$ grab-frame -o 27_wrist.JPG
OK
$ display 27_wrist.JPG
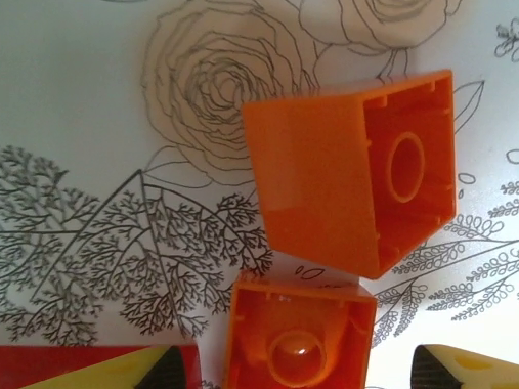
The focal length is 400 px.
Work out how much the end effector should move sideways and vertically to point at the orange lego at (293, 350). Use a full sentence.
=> To line the gripper up with the orange lego at (293, 350), it should move 0.1 cm to the left and 0.4 cm up.
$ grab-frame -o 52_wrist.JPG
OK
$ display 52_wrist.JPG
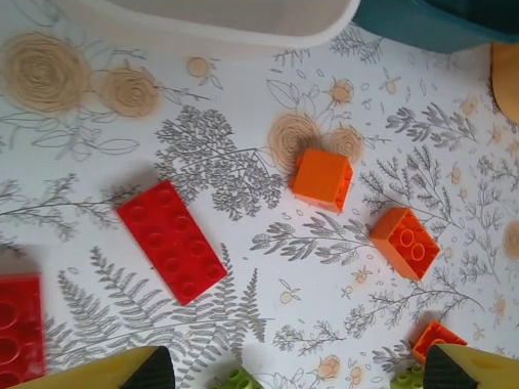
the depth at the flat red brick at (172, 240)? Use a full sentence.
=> The flat red brick at (172, 240) is at a depth of 21.3 cm.
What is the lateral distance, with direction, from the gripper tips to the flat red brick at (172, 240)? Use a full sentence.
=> Measured sideways from the fingers, the position of the flat red brick at (172, 240) is 6.6 cm to the left.
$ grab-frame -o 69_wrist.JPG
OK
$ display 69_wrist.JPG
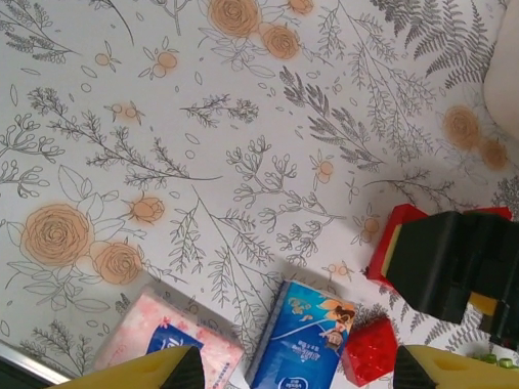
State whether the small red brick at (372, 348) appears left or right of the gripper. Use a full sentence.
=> The side of the gripper that the small red brick at (372, 348) is on is the right.
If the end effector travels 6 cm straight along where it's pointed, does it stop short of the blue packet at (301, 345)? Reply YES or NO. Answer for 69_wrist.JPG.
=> YES
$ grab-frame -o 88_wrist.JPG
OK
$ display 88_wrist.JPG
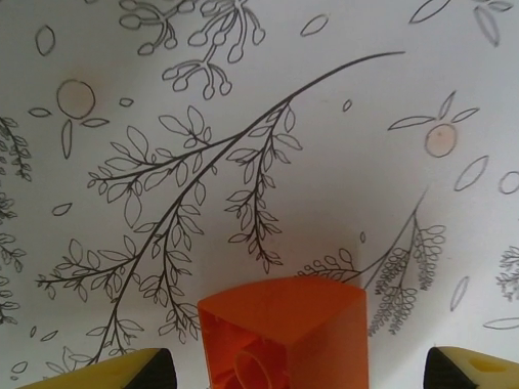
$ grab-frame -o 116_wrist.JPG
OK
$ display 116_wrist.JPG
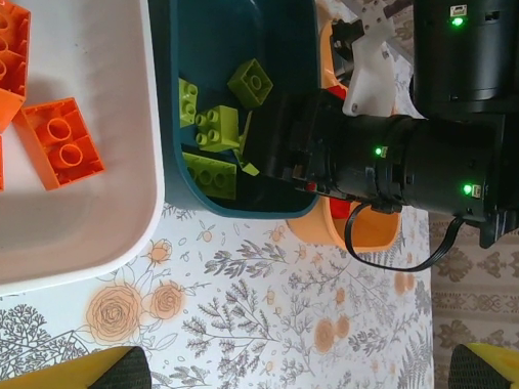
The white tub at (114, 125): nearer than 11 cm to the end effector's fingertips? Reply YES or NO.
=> NO
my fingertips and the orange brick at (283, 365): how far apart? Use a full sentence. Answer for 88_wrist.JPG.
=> The gap between the jaw tips and the orange brick at (283, 365) is about 0.9 cm.
